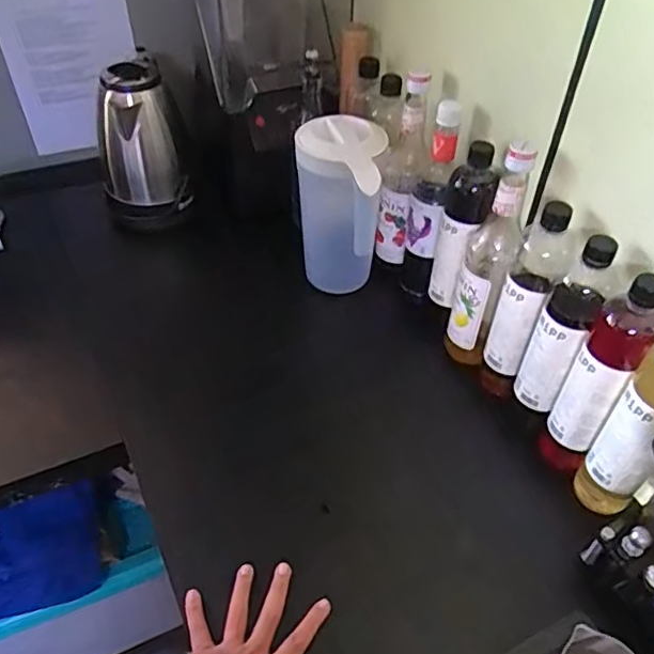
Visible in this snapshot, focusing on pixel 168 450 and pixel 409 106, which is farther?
pixel 168 450

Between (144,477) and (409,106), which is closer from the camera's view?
(409,106)

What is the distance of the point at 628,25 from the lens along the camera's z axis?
0.569 meters

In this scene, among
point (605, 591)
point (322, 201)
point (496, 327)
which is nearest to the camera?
point (605, 591)

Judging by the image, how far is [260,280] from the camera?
103.2 centimetres

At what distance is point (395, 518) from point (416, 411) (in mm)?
241

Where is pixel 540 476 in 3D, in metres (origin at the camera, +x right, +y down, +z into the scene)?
(0.266, 0.186, 0.730)

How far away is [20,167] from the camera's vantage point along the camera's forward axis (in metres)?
1.175

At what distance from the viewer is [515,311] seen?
0.706 m

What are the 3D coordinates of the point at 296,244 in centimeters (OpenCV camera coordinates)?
(-5.2, -14.1, 103.9)

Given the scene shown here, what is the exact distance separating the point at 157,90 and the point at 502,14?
0.538 metres

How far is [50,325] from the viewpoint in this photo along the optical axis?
38.13 inches

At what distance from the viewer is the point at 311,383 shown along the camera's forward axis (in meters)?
1.011

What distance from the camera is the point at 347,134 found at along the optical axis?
2.674ft

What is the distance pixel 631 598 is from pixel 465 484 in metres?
0.215

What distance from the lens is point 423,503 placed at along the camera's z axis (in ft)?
2.376

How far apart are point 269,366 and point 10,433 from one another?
0.387m

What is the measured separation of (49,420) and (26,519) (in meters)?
0.358

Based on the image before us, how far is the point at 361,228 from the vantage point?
82.6 centimetres

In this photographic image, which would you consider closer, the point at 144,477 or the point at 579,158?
the point at 579,158

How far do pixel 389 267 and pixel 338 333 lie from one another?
0.445 ft

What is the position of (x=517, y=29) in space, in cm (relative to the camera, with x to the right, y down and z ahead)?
(28.8, -44.7, 91.5)

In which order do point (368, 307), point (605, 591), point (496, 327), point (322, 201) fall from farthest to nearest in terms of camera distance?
1. point (368, 307)
2. point (322, 201)
3. point (496, 327)
4. point (605, 591)
